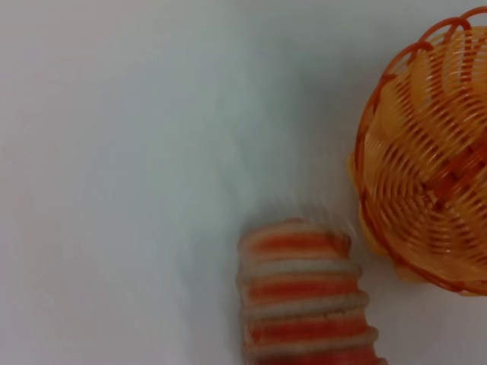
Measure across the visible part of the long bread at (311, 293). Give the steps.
Real size ≈ 5.4 cm
Edge pixels: (240, 300), (361, 289)
Size in pixels = √((361 - 240)² + (300 - 289)²) = 121 px
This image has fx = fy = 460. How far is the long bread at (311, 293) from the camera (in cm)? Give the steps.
Distance from the camera = focal length · real size / size in pixels = 460 · 5.4 / 121 = 20.5 cm
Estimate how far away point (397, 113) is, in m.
0.25
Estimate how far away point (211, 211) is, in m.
0.23
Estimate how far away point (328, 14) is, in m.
0.29
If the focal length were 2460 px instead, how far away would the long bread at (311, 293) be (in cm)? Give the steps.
Distance from the camera = focal length · real size / size in pixels = 2460 · 5.4 / 121 = 109.8 cm
